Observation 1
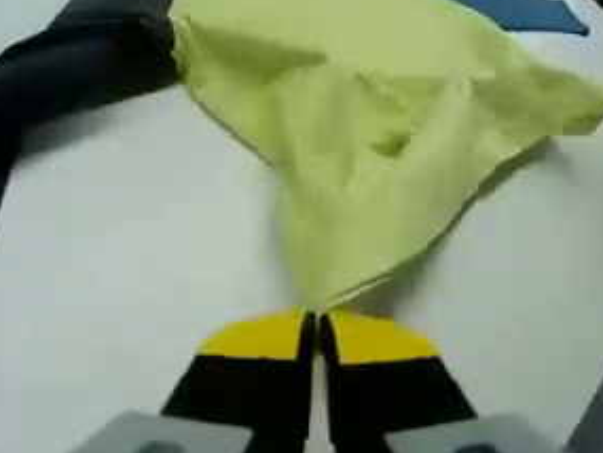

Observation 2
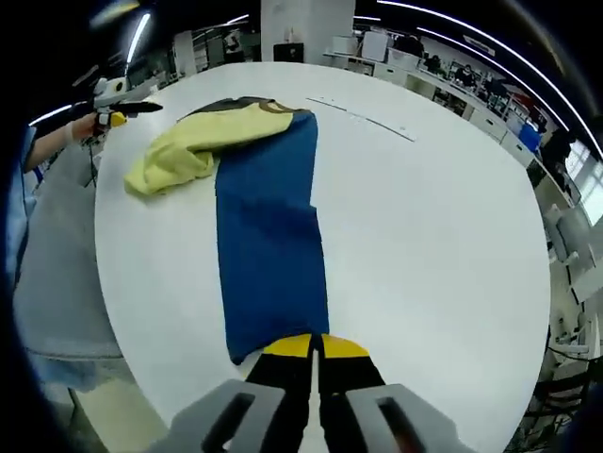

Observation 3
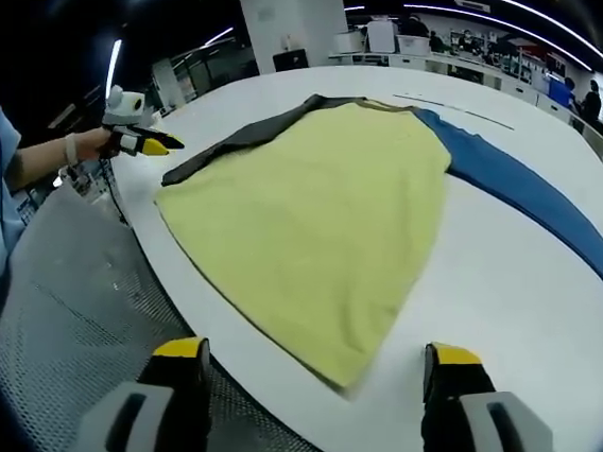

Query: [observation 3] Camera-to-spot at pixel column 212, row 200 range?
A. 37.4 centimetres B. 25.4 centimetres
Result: B
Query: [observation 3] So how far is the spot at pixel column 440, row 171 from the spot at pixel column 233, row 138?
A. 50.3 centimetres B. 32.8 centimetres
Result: B
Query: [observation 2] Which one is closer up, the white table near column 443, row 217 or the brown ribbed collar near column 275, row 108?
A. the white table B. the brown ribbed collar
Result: A
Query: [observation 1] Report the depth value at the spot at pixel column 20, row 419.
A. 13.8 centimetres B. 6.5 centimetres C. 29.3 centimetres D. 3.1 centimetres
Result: A
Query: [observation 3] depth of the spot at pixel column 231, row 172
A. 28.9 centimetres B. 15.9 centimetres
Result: A
